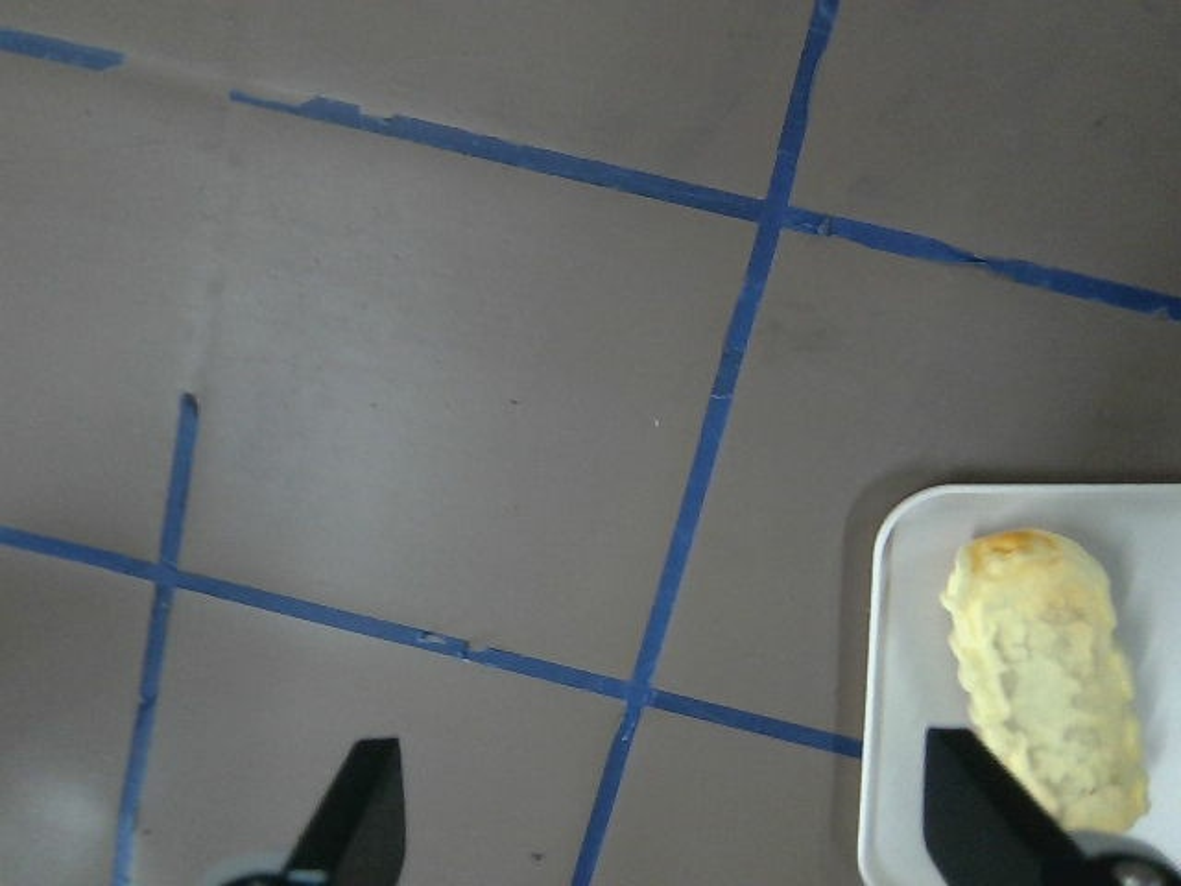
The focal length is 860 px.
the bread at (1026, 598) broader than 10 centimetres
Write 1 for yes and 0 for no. 0
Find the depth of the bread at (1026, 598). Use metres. Approx. 0.359 metres
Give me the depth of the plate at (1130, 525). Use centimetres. Approx. 38.7 centimetres
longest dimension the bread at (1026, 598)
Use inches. Approx. 5.2 inches
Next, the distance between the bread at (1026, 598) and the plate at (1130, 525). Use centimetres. Approx. 7.3 centimetres
